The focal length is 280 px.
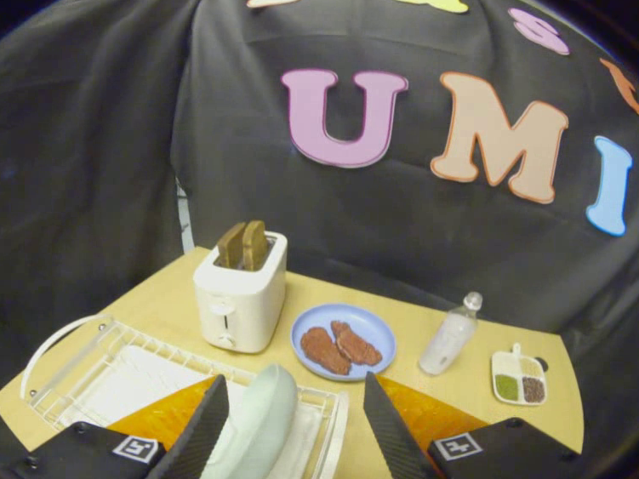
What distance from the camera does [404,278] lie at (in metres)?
0.737

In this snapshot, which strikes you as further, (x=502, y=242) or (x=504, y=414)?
(x=502, y=242)

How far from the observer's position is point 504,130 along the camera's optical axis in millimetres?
484

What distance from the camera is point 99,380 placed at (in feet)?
0.917

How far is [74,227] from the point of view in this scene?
49.5 cm

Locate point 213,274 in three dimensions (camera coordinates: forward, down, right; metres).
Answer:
(0.394, 0.058, -0.158)

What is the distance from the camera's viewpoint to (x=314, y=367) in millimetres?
404

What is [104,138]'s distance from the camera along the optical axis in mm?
504

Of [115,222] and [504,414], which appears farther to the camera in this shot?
[115,222]

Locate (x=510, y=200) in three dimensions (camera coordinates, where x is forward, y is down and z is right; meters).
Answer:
(0.544, -0.122, 0.454)

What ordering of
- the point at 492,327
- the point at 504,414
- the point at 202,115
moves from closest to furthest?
the point at 504,414, the point at 492,327, the point at 202,115

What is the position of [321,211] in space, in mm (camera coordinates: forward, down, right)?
(741, -87, 5)

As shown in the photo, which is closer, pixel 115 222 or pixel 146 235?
pixel 115 222

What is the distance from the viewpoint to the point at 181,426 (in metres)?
0.073

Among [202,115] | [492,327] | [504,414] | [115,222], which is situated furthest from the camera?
[202,115]

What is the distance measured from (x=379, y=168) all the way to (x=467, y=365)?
53.4 cm

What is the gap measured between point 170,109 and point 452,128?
758mm

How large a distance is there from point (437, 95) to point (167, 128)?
0.730m

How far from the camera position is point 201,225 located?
898 millimetres

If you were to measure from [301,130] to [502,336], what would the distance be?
758 millimetres

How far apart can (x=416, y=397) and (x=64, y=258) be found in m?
0.776

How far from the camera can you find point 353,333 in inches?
19.46

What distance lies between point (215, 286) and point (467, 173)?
586 millimetres
